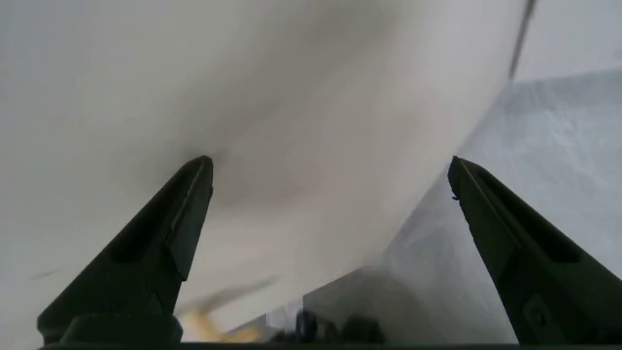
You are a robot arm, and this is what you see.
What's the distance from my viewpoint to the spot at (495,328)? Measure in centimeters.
59.3 cm
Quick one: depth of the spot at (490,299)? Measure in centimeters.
59.5 cm
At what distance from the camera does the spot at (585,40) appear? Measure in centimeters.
32.6 cm
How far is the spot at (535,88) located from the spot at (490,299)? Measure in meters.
0.384 m
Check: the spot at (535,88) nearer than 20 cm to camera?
no
